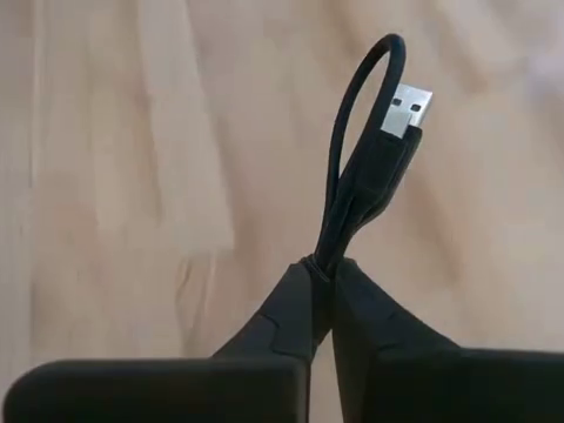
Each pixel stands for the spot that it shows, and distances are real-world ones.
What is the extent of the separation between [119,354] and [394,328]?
21.3 cm

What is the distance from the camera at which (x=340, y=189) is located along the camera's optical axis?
0.109 meters

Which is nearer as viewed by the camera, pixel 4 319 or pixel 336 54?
pixel 4 319

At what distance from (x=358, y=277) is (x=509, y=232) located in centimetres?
22.1

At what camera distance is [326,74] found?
0.320m

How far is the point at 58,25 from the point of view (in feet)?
1.130

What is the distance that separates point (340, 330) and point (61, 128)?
30.0 cm

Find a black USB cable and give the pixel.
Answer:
[358,176]

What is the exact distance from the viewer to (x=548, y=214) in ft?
0.885

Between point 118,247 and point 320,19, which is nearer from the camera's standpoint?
point 118,247

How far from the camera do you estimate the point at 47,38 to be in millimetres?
338

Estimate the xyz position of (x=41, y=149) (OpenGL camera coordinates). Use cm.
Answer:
(-18.5, 4.7, -29.1)

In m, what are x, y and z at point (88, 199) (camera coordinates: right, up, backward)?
(-0.140, 0.009, -0.274)

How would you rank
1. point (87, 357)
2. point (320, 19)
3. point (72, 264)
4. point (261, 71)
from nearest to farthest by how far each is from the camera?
point (87, 357) → point (72, 264) → point (261, 71) → point (320, 19)

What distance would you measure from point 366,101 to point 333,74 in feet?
0.127

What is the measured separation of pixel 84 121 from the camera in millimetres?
301

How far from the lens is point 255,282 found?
9.84 inches

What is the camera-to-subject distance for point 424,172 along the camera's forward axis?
0.283 meters
